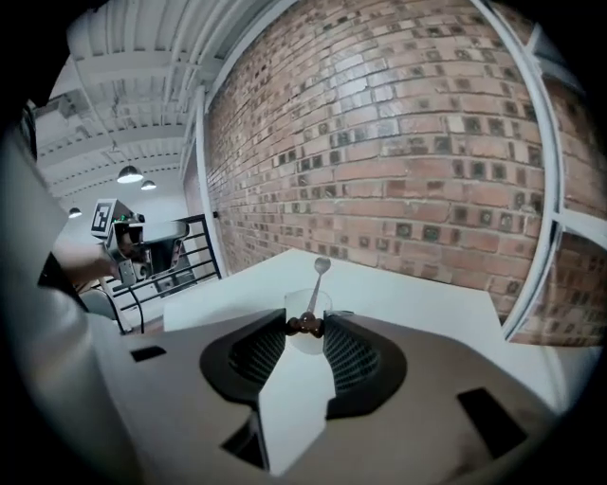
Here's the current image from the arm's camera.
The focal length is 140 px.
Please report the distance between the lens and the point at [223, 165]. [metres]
1.174 m.
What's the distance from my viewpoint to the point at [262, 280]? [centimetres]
Approximately 47.2 cm.
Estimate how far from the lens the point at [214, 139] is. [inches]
Looks like 48.2 in.
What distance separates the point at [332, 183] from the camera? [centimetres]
Its depth is about 50.2 cm.
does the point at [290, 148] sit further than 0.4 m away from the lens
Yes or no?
Yes.
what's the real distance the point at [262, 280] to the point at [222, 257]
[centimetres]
Estimated: 136.5 cm.
